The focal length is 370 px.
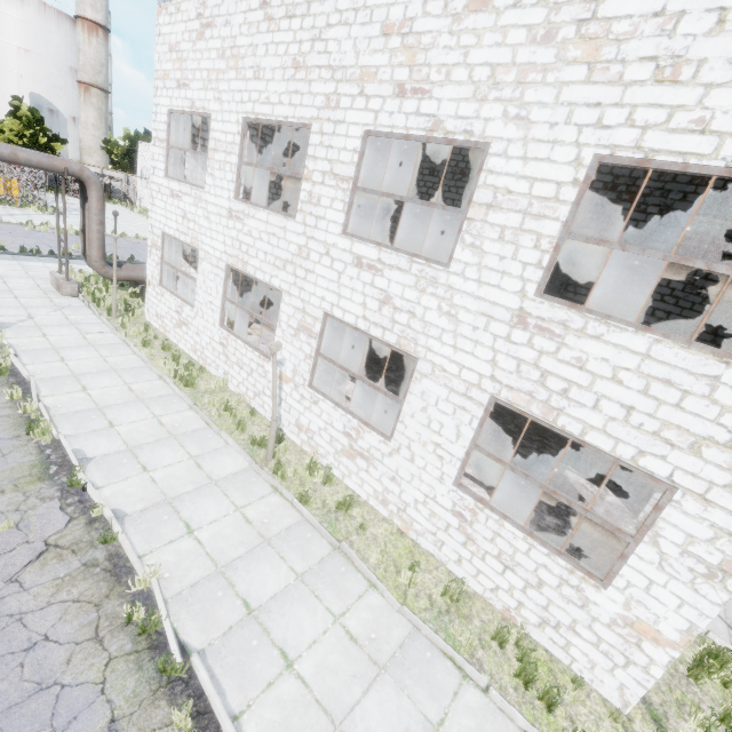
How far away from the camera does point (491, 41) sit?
591 cm

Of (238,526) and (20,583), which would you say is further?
(238,526)

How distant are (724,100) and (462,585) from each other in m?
8.32

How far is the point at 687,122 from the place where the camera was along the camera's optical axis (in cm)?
463

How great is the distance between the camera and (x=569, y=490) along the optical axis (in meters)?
11.1

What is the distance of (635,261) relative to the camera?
12.5 m

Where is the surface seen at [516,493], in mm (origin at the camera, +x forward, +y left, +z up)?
(10227, -4202, -3563)

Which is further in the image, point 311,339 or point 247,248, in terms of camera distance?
point 247,248

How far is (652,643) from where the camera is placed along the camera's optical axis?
18.5 feet

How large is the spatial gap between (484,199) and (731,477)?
536 cm

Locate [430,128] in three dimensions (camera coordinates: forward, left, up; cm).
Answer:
(674, -119, 437)

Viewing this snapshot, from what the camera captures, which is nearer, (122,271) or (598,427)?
(598,427)

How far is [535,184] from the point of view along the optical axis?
5785 mm

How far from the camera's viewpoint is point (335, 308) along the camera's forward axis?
8789mm

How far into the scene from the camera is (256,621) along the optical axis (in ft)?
19.2

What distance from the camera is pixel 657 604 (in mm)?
5520

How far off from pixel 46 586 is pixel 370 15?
1148cm

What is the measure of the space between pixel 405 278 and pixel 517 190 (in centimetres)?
250

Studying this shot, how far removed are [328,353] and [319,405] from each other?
6983 mm

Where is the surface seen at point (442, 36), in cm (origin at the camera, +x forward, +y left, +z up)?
(639, -133, 576)

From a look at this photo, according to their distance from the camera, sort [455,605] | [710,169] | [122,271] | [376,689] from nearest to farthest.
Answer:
1. [710,169]
2. [376,689]
3. [455,605]
4. [122,271]

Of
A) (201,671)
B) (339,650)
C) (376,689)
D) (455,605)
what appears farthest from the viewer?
(455,605)

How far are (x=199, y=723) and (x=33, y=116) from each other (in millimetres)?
63179
